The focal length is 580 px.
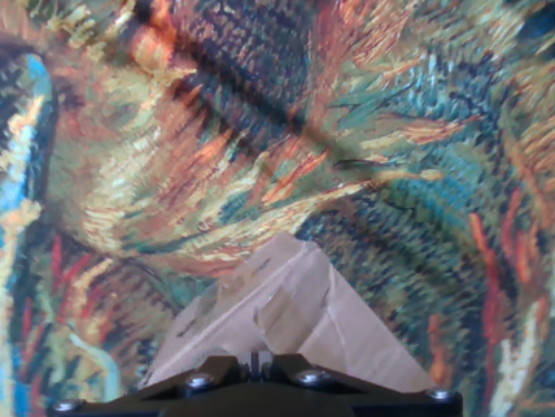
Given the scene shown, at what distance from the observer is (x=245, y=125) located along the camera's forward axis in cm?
40.7

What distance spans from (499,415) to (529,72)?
0.841 feet

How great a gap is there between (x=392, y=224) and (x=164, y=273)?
0.169 meters

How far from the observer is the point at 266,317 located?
25.6 cm

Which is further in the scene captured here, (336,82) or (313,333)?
(336,82)

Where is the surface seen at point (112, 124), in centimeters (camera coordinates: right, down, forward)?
(-11.7, -6.0, 41.3)

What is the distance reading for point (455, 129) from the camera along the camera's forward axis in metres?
0.436

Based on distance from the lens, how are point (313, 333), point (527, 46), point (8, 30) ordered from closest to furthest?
point (313, 333) < point (8, 30) < point (527, 46)

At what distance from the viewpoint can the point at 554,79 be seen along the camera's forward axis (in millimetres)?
441

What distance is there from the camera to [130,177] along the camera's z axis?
0.415 m

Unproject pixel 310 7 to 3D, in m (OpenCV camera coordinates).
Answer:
(0.024, -0.144, 0.419)

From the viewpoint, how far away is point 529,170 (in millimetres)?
442

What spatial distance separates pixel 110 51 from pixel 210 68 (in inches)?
2.75

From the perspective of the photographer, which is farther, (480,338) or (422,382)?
(480,338)

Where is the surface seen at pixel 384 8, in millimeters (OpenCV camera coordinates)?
(78, -145, 427)

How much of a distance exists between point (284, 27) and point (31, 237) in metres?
0.232

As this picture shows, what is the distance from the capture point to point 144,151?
0.416 m

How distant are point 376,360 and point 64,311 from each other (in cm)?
23.8

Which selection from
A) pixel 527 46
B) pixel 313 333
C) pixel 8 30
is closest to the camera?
pixel 313 333

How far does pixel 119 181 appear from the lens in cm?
41.5

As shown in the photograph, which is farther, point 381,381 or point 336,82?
point 336,82

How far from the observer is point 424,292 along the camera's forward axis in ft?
1.439

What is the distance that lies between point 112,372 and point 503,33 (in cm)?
37.6
